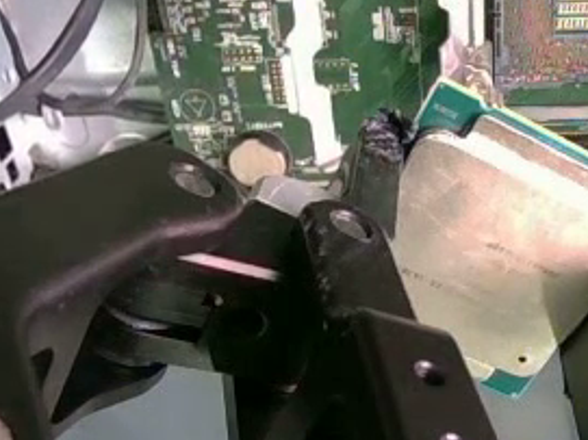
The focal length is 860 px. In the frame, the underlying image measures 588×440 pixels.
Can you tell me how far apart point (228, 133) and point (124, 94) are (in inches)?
1.70

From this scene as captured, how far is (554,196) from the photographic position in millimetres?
136

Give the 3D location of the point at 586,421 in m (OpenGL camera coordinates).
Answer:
(0.048, -0.033, -0.133)

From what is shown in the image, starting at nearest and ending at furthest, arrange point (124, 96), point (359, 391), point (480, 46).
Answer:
point (359, 391) → point (480, 46) → point (124, 96)

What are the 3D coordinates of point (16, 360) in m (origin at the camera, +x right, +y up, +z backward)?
(-0.023, -0.012, -0.076)

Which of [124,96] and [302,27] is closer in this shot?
[302,27]

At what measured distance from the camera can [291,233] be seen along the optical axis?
0.398 ft

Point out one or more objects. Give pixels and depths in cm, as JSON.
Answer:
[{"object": "cpu cover", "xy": [510, 237], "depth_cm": 14.0}]

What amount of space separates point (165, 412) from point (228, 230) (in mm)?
166

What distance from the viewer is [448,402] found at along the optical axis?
84mm

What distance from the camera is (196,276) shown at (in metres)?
0.11

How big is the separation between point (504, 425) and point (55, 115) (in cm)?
19.9

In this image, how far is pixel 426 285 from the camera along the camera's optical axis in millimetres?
148

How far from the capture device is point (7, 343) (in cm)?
7.8

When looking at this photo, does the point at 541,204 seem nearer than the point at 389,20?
Yes

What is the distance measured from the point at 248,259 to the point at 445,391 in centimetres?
3.8

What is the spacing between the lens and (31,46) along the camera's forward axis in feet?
1.06

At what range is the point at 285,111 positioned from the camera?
12.09 inches
